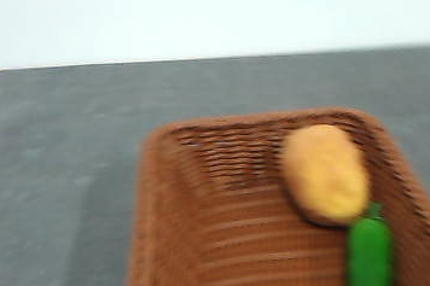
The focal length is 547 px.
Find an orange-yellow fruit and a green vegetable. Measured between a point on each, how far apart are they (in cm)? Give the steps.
Orange-yellow fruit: at (325, 173), depth ~ 39.3 cm
Green vegetable: at (371, 278), depth ~ 34.0 cm
Gap across the image ~ 7.1 cm
Depth gap = 39.3 - 34.0 = 5.3 cm
Distance = sqrt(gap across the image**2 + depth gap**2) = sqrt(7.1**2 + 5.3**2) = 8.9 cm
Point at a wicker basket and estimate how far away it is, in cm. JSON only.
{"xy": [195, 255], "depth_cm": 39.3}
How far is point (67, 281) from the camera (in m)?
0.39
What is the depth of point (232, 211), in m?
0.44
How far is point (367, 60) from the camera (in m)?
0.72
